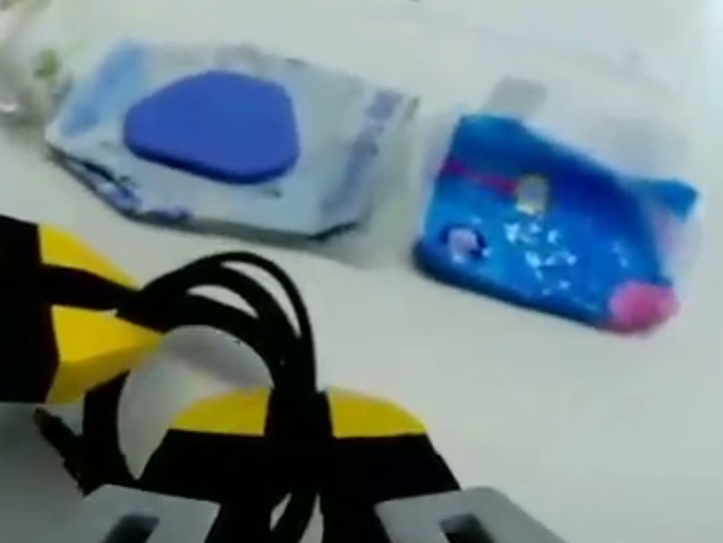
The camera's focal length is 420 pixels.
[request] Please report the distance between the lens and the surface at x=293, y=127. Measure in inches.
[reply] That's 8.3 in.
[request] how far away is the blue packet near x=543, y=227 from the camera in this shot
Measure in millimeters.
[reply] Roughly 182 mm.
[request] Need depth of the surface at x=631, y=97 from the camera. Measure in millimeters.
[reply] The depth is 250 mm.
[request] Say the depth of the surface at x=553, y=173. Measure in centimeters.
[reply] The depth is 17.9 cm.
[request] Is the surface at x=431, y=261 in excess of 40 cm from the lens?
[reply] no
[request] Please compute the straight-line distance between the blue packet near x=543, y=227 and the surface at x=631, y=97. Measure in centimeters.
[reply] Just about 17.2 cm.
